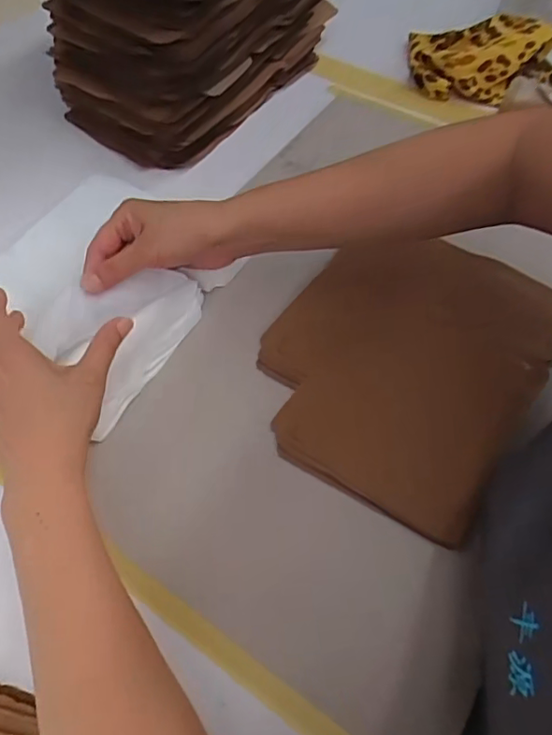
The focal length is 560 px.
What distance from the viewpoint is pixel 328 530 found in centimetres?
38.8

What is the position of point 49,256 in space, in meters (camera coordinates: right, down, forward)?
(-0.217, -0.106, 0.524)

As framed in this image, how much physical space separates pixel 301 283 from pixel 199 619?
28.3 centimetres

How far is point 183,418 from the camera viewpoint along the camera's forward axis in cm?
42.9

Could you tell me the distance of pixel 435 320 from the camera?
0.469 m

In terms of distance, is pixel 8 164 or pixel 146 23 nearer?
pixel 146 23

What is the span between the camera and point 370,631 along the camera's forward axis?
36.0 centimetres

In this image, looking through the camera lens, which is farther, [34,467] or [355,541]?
[355,541]

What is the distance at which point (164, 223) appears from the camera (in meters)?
0.416

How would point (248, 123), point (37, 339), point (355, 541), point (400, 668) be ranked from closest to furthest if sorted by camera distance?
point (400, 668) < point (355, 541) < point (37, 339) < point (248, 123)

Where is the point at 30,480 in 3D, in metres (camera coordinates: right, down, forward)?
(-0.132, 0.061, 0.297)

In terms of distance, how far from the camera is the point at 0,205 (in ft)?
2.445

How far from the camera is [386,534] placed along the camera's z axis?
0.386m

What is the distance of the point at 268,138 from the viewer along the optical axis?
0.630m

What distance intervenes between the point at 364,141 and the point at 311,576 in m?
0.468

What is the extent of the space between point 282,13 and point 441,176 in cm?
31.8

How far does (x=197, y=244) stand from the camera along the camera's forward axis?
1.365ft

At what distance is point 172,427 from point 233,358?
79 millimetres

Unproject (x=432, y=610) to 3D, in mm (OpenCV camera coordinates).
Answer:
(99, 154, 363)

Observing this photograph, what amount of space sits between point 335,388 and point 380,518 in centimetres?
10.5

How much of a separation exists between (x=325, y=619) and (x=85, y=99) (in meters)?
0.520

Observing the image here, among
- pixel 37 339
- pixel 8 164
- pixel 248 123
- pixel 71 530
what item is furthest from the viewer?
pixel 8 164

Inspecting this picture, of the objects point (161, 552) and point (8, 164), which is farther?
point (8, 164)
